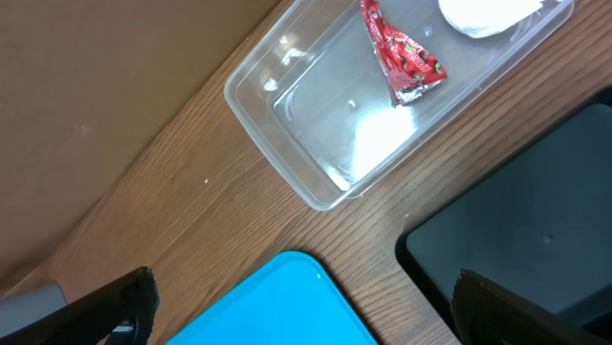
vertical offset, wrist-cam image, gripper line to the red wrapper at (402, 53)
Move 47 millimeters up.

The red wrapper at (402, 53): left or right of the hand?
Should be right.

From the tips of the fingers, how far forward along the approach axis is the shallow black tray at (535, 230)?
201 millimeters or so.

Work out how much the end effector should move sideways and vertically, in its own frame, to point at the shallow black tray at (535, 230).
The gripper should go 245 millimeters to the right and 121 millimeters down.

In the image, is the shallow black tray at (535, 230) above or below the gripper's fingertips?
In the image, the shallow black tray at (535, 230) is above the gripper's fingertips.

